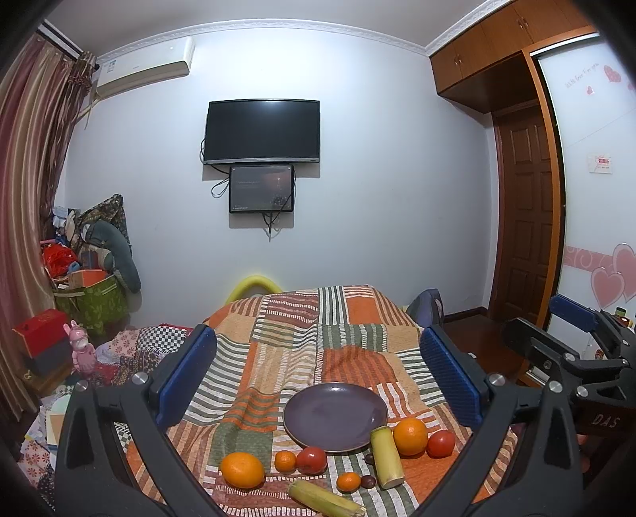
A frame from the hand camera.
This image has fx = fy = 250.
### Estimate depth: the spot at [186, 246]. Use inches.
Somewhere near 56.3 in.

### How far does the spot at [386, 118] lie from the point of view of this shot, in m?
Roughly 1.550 m.

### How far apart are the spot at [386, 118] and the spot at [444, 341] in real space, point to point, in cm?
184.4 cm

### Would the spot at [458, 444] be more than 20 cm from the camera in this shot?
yes

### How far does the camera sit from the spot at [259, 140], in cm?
Around 135.0 cm.

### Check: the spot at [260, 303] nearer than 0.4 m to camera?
no

